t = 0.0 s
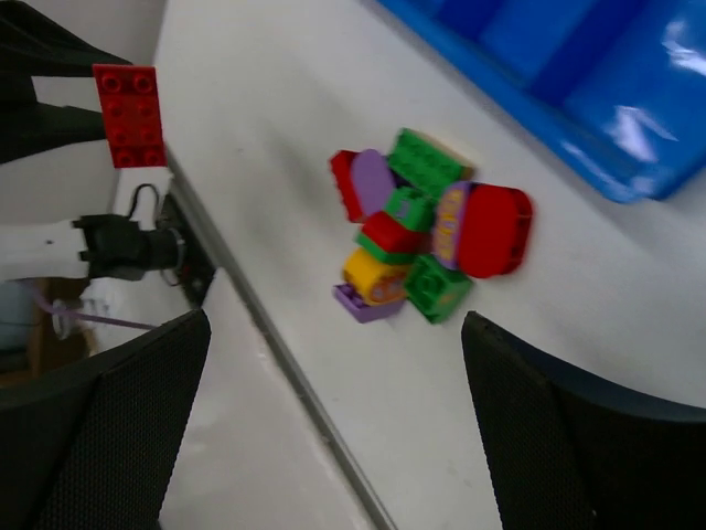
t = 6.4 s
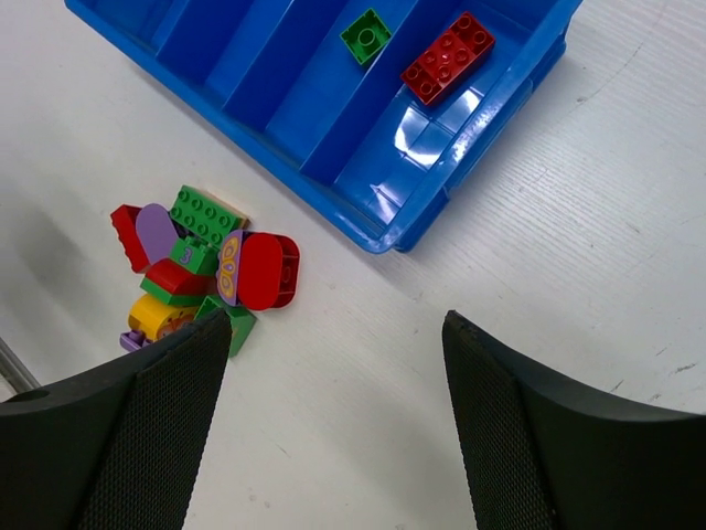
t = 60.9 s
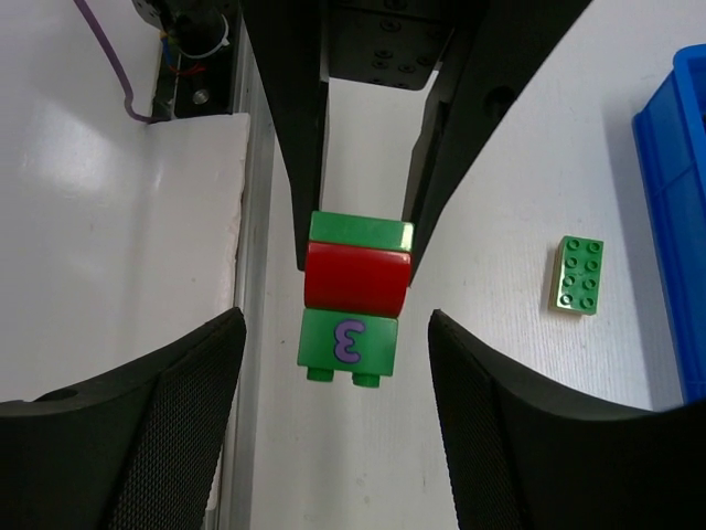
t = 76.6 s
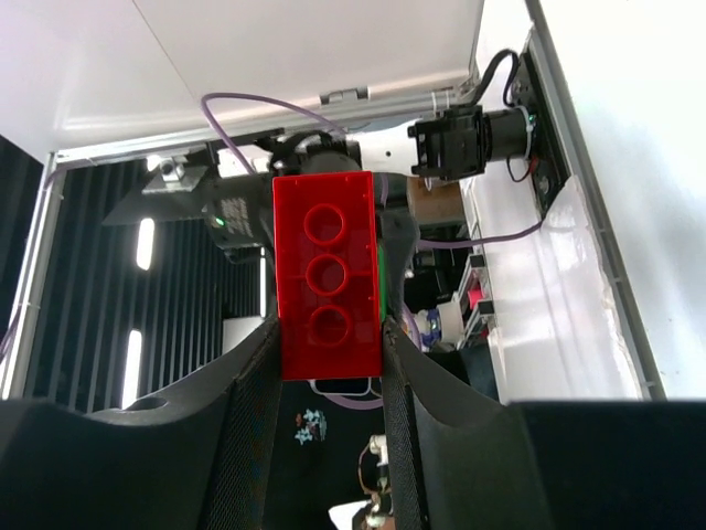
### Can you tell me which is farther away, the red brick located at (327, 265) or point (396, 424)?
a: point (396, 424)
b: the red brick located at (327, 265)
b

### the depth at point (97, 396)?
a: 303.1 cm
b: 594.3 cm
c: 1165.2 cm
a

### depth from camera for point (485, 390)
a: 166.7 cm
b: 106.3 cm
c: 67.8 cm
b

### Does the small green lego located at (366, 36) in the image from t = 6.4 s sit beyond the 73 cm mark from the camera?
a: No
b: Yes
a

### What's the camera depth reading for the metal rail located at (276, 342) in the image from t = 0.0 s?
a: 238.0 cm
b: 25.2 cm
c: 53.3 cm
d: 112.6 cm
c

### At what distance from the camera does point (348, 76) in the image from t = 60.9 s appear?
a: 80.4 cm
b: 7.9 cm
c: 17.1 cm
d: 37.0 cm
c

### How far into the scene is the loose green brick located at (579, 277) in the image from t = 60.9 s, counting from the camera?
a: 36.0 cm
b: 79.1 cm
a

